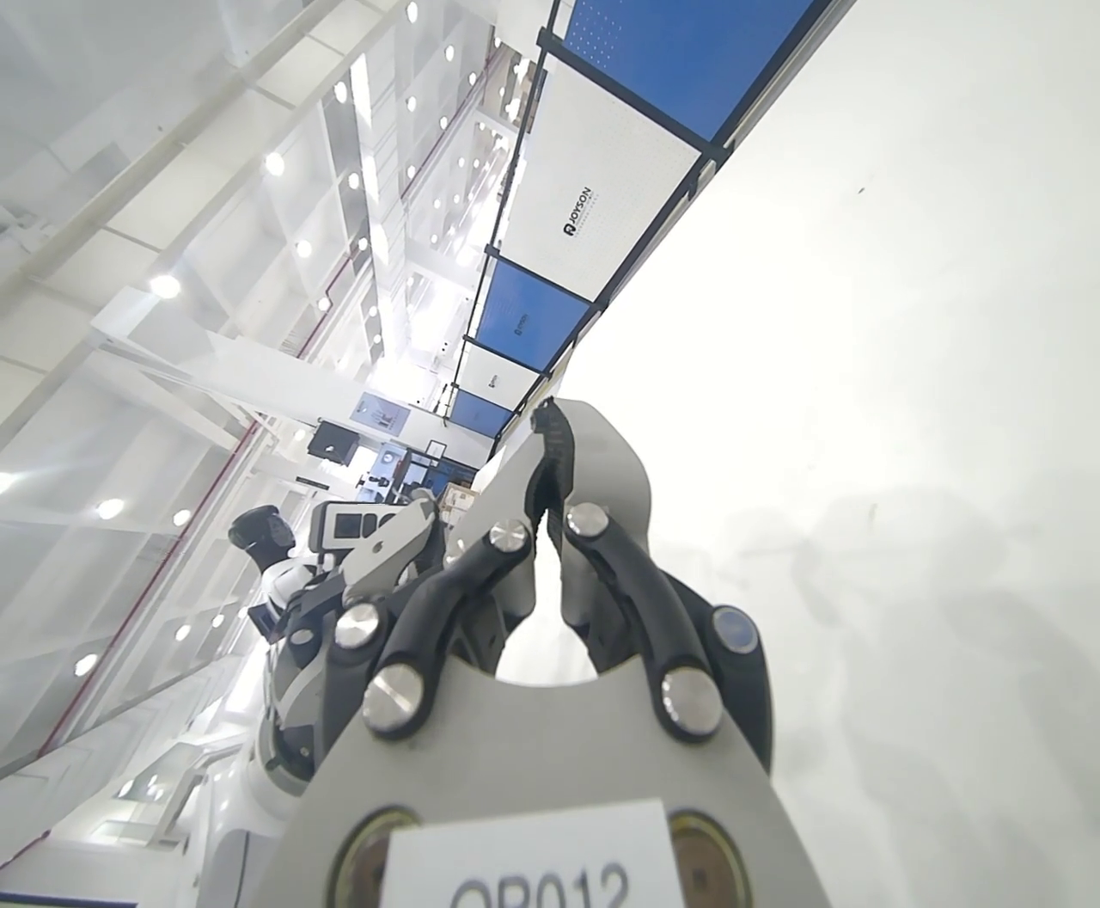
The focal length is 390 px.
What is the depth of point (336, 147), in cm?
453.0
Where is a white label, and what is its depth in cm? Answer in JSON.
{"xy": [589, 855], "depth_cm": 4.3}
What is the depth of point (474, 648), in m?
0.077
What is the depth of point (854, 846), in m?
0.105
